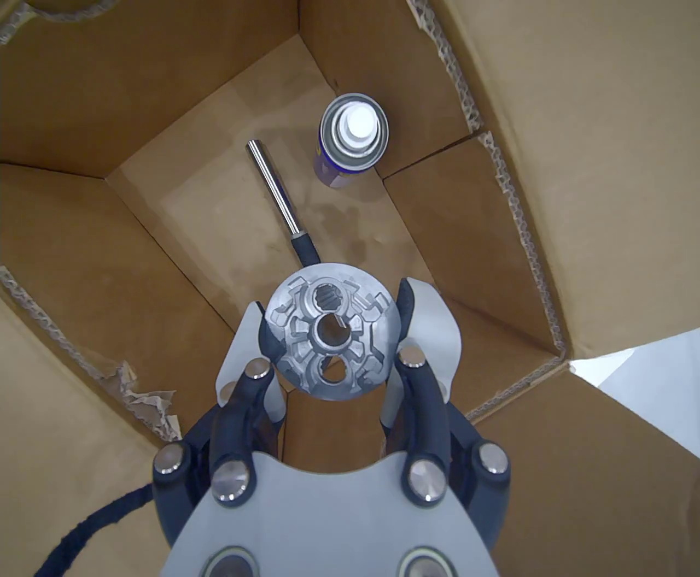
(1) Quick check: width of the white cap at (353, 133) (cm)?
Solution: 2.3
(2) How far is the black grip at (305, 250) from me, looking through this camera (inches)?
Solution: 10.1
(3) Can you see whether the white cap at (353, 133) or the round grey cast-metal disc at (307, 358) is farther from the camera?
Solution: white cap
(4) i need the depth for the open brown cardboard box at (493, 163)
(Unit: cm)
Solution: 11.6
